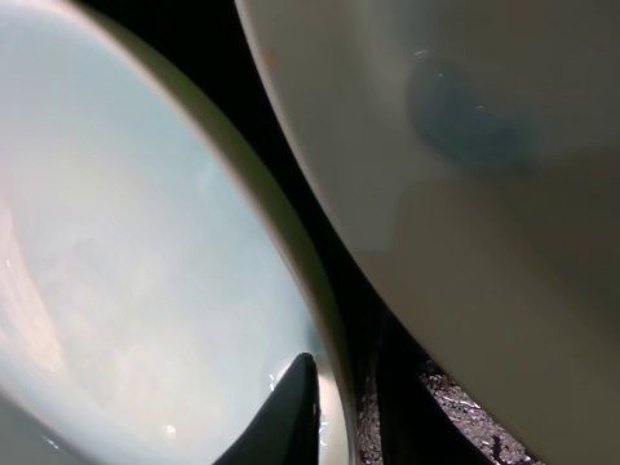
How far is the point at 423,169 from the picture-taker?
69 millimetres

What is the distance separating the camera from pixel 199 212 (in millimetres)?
99

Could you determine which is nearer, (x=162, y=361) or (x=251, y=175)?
(x=251, y=175)

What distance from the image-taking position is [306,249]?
0.301 feet

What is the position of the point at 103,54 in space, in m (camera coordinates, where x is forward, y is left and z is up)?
(0.085, 0.041, 0.035)

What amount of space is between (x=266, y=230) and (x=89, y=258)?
68mm

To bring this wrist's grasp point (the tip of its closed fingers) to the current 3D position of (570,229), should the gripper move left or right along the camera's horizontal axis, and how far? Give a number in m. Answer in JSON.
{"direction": "right", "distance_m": 0.035}

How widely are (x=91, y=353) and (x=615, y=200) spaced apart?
15.9 cm

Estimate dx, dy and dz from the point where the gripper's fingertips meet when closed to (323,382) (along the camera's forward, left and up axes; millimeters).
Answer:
(4, 3, -1)

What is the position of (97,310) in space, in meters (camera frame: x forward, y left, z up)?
(0.137, 0.067, -0.025)

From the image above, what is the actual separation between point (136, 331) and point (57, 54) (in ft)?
0.264

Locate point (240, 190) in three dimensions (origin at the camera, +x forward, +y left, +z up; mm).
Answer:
(85, 14, 8)

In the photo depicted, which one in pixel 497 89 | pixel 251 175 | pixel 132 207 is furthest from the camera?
pixel 132 207

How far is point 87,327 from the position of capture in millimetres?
144

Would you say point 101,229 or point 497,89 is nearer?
point 497,89

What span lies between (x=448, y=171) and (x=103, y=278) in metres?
0.106

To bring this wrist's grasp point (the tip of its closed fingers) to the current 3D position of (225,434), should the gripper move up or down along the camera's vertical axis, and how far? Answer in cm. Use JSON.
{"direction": "down", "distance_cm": 2.9}

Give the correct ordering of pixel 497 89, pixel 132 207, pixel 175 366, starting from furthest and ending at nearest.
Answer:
pixel 175 366 > pixel 132 207 > pixel 497 89

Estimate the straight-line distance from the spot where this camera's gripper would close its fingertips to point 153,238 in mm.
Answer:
59

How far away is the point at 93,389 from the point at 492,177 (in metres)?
0.158

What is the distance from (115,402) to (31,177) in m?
0.086

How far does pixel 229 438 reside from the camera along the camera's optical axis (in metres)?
0.133

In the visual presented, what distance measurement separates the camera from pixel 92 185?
0.363ft

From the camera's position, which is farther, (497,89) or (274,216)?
(274,216)

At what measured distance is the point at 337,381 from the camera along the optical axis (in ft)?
0.312

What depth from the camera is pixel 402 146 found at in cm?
6.9

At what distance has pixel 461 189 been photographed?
0.068 meters
